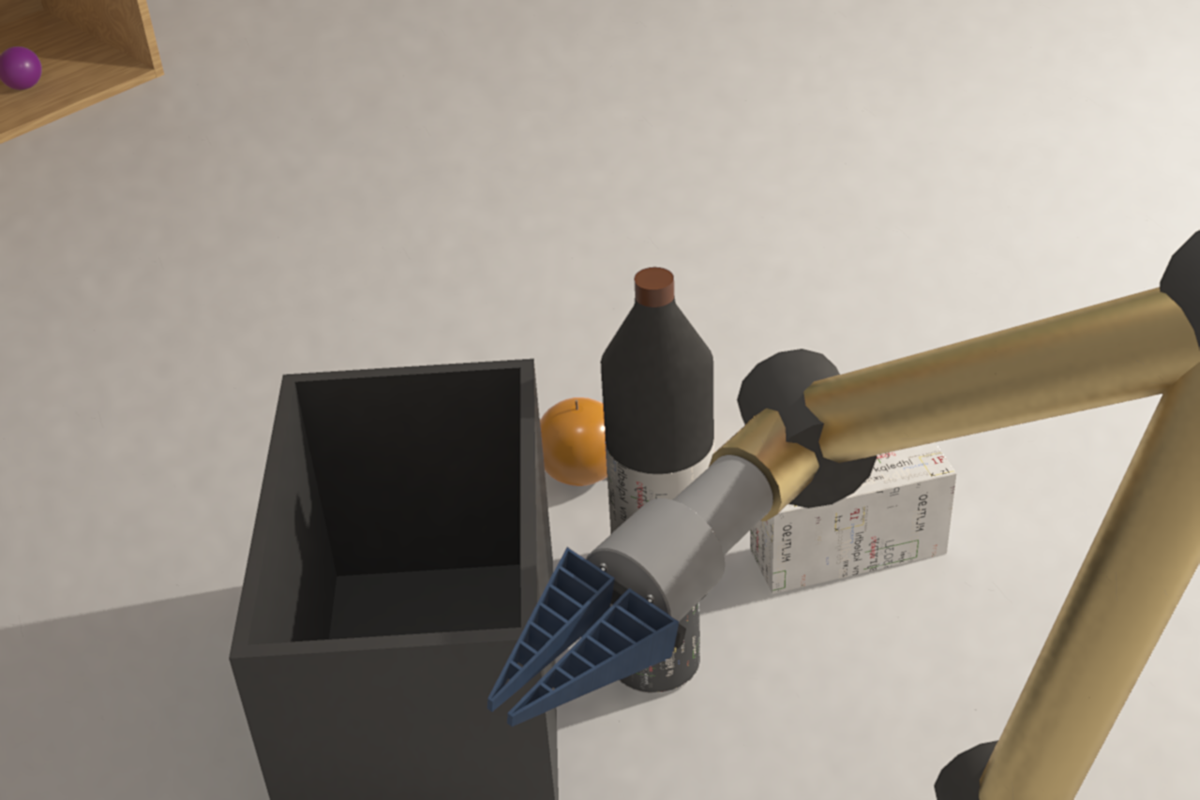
Is the bottle @ [655, 400] more in the foreground than point [593, 481]? (Y/N)
Answer:
Y.
Say the depth of the box @ [862, 524]. Report lengths in metres.
Answer:
1.32 m.
Compute the depth of point [598, 658] in camera coordinates. Report lengths in metres.
Answer:
0.87 m.
Am I right that point [818, 322] is closer to the camera than point [684, 324], or not? (Y/N)
Answer:
N.
How far away does point [328, 519] sit from the point where this was shot, in metres?
Answer:
1.34 m.
Could you figure out which of point [637, 682] and point [653, 28] is farther away?
Answer:
Point [653, 28].
